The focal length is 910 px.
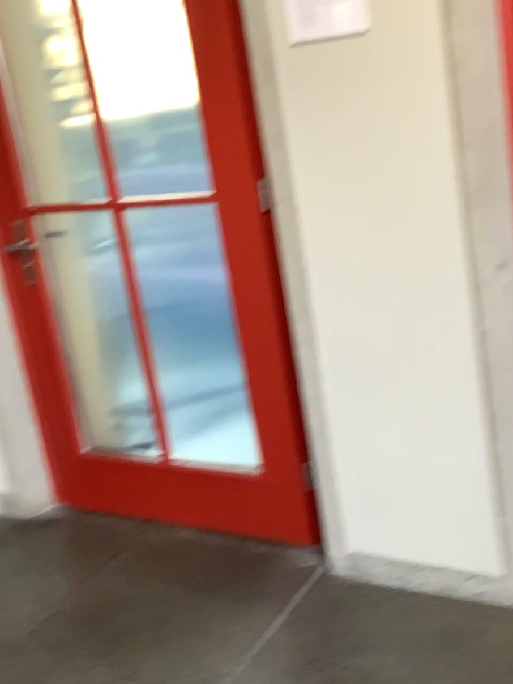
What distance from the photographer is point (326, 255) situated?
7.82 feet

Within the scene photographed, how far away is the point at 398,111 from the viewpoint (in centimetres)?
216

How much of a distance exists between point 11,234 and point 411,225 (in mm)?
1467

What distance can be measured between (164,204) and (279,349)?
0.55m

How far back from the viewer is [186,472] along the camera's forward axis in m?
3.04

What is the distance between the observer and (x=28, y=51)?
122 inches

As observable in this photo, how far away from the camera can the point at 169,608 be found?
8.79 ft

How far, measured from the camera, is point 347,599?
2.59m

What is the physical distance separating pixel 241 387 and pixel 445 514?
71cm

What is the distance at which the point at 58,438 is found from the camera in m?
3.30

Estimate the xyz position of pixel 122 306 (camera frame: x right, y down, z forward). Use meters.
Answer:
(-0.44, -0.12, 3.02)

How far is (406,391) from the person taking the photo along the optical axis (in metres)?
2.42

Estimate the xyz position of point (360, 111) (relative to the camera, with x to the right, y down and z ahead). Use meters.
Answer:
(0.26, -0.57, 2.21)

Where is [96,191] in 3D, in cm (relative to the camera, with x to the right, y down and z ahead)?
(-56, -53, 320)

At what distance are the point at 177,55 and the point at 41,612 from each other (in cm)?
165

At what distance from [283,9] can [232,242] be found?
0.69 metres

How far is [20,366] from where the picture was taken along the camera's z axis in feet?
10.4
